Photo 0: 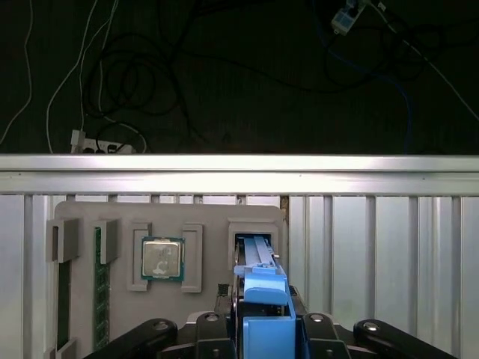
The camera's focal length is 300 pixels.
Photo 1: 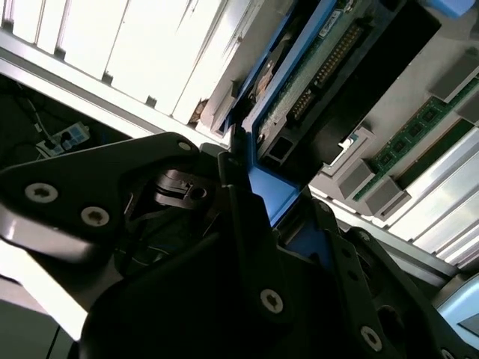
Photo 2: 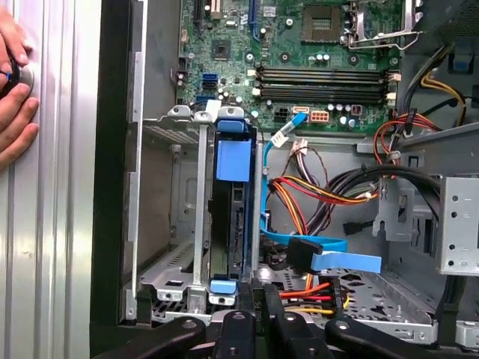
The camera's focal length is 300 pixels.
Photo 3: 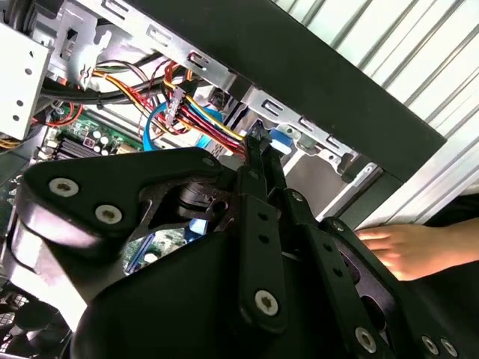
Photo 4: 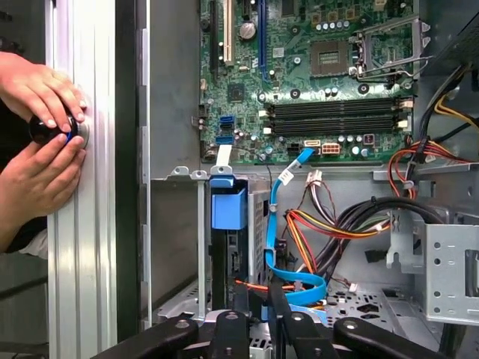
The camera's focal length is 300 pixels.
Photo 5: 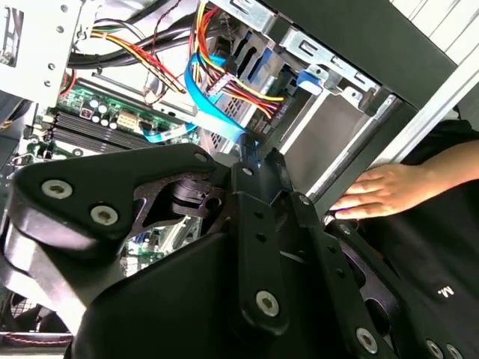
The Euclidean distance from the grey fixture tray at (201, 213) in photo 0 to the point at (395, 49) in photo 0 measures 118 centimeters.
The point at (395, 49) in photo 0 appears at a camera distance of 112 centimeters.
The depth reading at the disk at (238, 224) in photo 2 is 20 centimeters.
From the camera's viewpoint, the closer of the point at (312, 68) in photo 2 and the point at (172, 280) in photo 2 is the point at (172, 280) in photo 2.
